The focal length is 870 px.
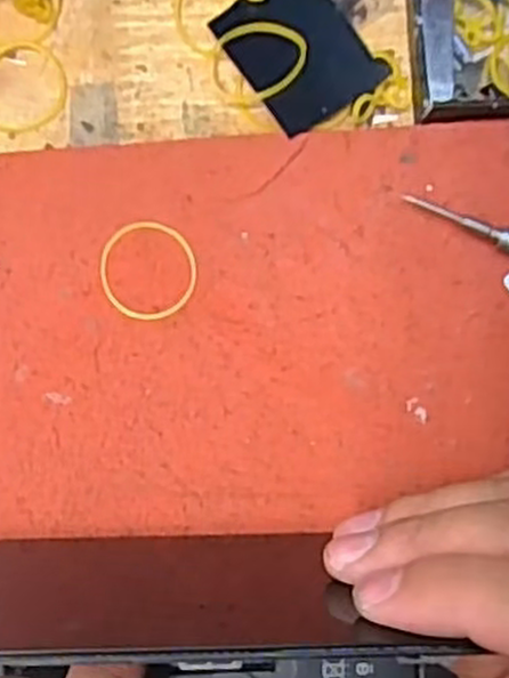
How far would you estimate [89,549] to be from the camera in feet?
0.845

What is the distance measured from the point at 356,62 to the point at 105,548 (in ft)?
0.542

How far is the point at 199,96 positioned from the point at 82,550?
14.3cm

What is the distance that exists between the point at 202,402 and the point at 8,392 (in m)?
0.058

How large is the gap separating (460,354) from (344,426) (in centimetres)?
4.2

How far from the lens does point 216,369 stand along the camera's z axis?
265 mm

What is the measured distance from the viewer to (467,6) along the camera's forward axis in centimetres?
28.2

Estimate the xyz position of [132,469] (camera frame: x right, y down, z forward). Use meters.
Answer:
(-0.037, 0.040, 0.259)

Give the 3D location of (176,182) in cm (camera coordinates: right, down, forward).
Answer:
(-2.3, -4.5, 27.1)

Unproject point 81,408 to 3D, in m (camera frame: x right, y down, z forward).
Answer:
(-0.052, 0.021, 0.261)

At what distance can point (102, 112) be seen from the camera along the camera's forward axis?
27.8 cm

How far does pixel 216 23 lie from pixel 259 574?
16.7cm

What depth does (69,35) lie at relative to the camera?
280 millimetres

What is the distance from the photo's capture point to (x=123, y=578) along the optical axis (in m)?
0.262

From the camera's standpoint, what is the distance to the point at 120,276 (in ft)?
0.874

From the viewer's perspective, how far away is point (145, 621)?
0.877 feet

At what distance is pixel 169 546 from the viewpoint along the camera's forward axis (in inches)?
10.19

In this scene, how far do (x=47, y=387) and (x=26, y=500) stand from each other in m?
0.034
